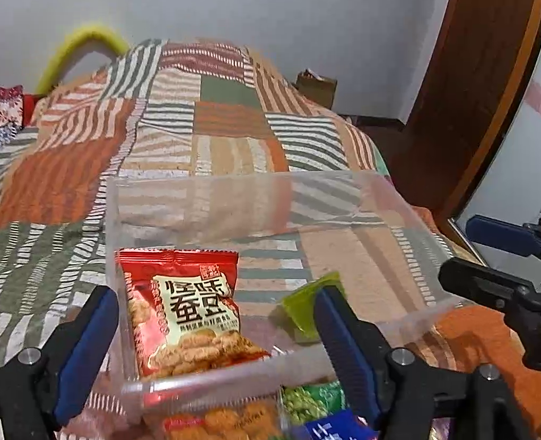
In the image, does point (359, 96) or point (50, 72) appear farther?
point (359, 96)

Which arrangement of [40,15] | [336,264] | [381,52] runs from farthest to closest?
1. [381,52]
2. [40,15]
3. [336,264]

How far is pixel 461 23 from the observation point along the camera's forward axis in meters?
1.590

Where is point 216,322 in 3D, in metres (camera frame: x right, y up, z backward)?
(-0.032, -0.065, -0.195)

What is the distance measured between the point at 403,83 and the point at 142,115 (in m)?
2.192

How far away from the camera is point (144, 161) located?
13.37 inches

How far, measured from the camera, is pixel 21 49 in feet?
3.207

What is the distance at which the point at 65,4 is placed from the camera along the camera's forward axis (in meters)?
0.954

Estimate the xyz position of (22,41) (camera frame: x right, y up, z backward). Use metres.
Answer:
(-1.055, 0.790, -0.956)

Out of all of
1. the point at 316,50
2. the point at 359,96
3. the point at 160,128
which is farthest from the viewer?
the point at 359,96

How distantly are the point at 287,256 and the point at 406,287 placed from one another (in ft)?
0.422

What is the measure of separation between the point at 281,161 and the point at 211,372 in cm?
30.3

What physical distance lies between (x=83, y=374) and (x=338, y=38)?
1.971 m

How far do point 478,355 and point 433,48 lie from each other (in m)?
2.303

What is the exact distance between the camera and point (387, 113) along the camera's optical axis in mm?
2249

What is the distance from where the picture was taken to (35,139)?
0.448 meters

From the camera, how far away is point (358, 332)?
3.55 inches

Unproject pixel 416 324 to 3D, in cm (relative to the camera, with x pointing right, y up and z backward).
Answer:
(11.0, -7.7, -21.7)

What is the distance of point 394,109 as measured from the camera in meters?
2.244

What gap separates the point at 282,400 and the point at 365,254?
18.9cm

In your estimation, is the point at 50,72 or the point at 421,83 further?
the point at 421,83

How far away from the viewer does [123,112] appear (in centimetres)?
44.2

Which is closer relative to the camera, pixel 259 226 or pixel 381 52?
pixel 259 226
